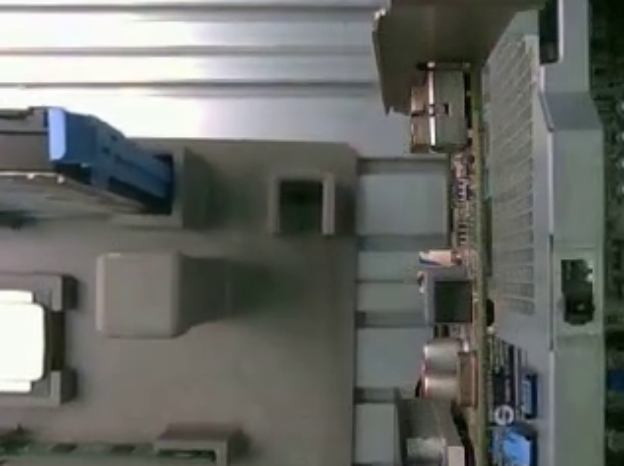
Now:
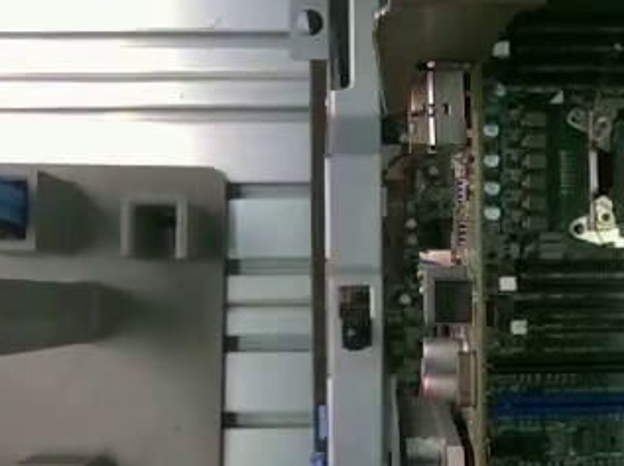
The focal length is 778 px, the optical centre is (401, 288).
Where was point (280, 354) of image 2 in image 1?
[408, 330]
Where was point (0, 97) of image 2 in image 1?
[129, 71]
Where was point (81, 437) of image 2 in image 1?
[211, 413]
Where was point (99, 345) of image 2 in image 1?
[232, 321]
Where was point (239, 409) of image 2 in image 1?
[368, 385]
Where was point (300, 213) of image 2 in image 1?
[428, 189]
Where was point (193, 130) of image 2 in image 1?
[323, 105]
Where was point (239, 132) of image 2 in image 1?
[367, 107]
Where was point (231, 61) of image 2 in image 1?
[361, 36]
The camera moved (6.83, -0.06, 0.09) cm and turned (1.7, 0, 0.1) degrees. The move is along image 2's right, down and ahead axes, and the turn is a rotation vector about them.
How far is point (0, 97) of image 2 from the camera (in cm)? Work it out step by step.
Same point in image 1: (129, 71)
Lens distortion: small
With the camera's turn undone = (129, 71) rotated by (-1.7, 0, -0.1) degrees = (131, 96)
Shift in x = 131 − 0 = 131 px
Pixels from centre = 131 − 401 = -270 px
Depth = (focal length × move right − pixels from centre × move ahead) / shift = (778 × 6.83 − (-270) × 0.09) / 131 = (5313.74 − (-24.3)) / 131 = 5338.04 / 131 = 40.7 cm
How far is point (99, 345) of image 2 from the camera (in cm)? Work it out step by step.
Same point in image 1: (232, 321)
Lens distortion: small
With the camera's turn undone = (232, 321) rotated by (-1.7, 0, -0.1) degrees = (232, 344)
Shift in x = 232 − 99 = 133 px
Pixels from centre = 232 − 401 = -169 px
Depth = (focal length × move right − pixels from centre × move ahead) / shift = (778 × 6.83 − (-169) × 0.09) / 133 = (5313.74 − (-15.21)) / 133 = 5328.95 / 133 = 40.1 cm
